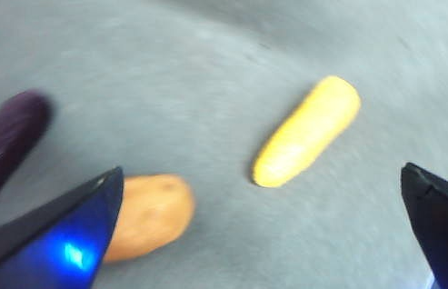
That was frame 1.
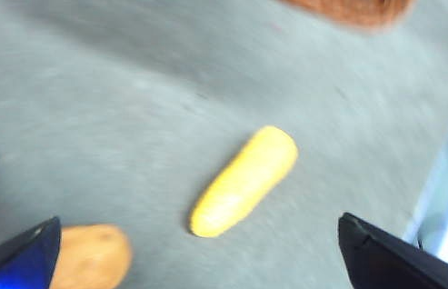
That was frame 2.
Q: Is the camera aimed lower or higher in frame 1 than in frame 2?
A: lower
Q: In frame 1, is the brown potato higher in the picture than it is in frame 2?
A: yes
